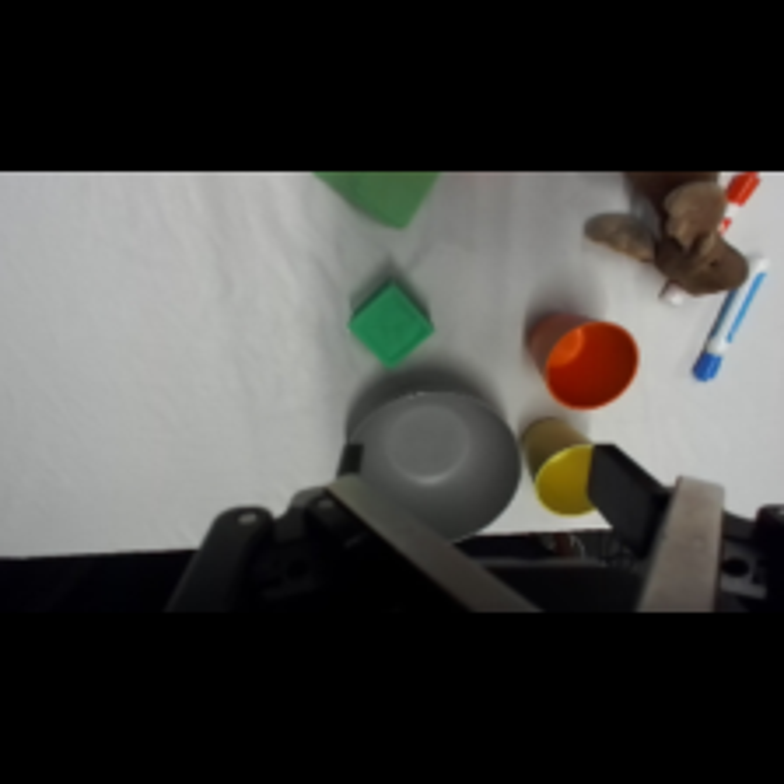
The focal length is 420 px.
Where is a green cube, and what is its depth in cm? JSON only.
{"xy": [390, 323], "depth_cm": 37.7}
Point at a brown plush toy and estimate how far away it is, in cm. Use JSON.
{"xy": [691, 250], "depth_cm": 34.3}
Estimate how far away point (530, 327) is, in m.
0.432
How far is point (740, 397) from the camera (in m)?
0.466
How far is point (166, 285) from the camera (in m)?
0.409
